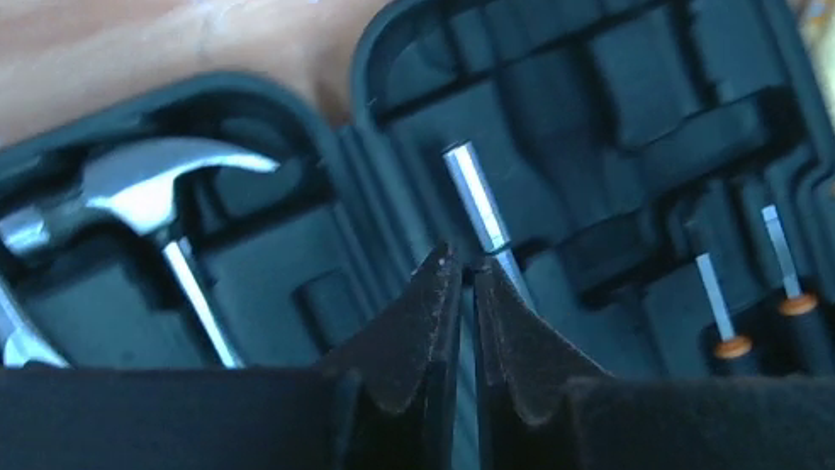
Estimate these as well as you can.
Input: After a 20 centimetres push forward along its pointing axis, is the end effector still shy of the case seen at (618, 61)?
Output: no
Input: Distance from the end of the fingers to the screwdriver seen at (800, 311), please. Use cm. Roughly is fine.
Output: 15 centimetres
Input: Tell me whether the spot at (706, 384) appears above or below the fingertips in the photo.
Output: below
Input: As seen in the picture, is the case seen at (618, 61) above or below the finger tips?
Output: above
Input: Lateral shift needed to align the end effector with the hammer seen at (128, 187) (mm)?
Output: left by 93 millimetres
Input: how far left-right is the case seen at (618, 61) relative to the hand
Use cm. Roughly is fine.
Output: right by 5 centimetres
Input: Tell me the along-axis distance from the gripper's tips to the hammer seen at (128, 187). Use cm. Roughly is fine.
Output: 3 centimetres
